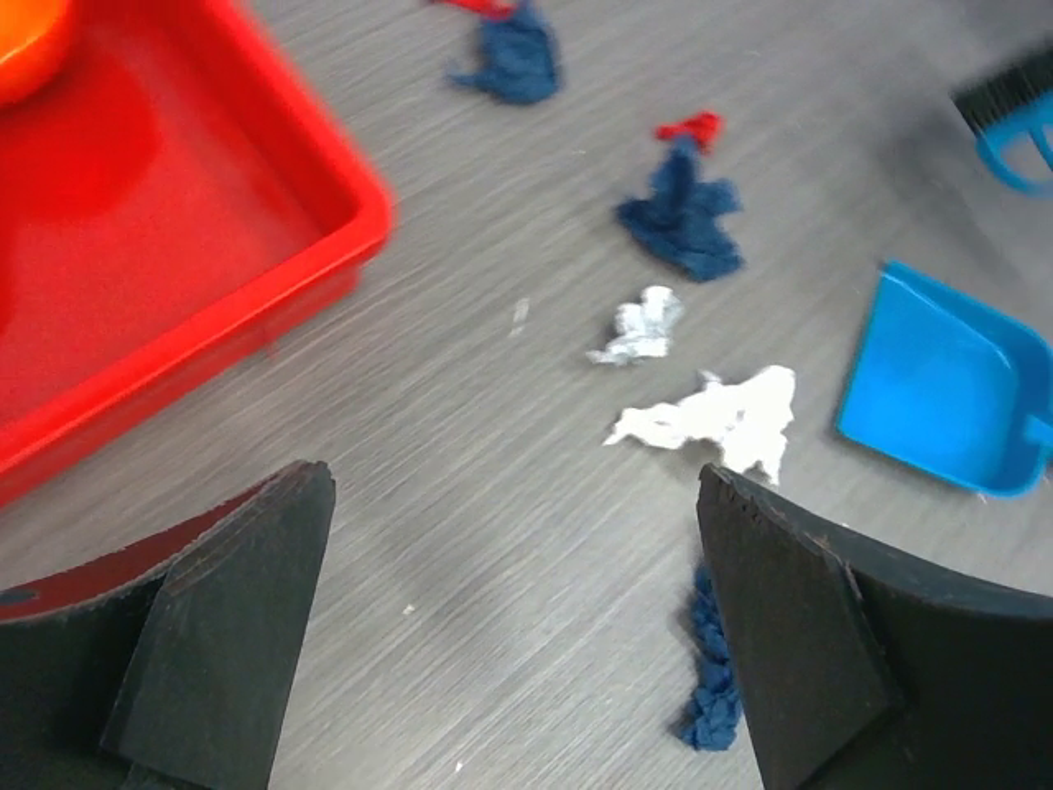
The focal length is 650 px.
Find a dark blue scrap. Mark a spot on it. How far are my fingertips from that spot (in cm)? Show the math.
Where the fingertips would meet: pixel (513, 477), depth ≈ 14.9 cm
Dark blue scrap: pixel (675, 226), depth ≈ 35.5 cm
Ahead = object depth − fingertip depth = 35.5 − 14.9 = 20.6 cm
Right of the fingertips ≈ 8.5 cm
Down from the fingertips ≈ -11.3 cm
Distance = √(ahead² + right² + down²) = √(20.6² + 8.5² + (-11.3)²) = 25.0 cm
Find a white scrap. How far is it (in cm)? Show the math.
Location: (642, 325)
Opposite edges: (615, 315), (668, 350)
Apparent size = √((668 − 615)² + (350 − 315)²) = 64 px
Actual size ≈ 3.4 cm
Depth = focal length × actual size ÷ apparent size = 650 × 3.4 ÷ 64 = 34.5 cm
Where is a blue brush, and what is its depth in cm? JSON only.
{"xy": [1007, 111], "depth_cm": 36.4}
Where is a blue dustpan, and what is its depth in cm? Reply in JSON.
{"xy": [948, 395], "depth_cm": 38.7}
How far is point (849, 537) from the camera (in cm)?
9.8
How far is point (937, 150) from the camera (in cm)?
43.9
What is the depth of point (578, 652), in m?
0.312
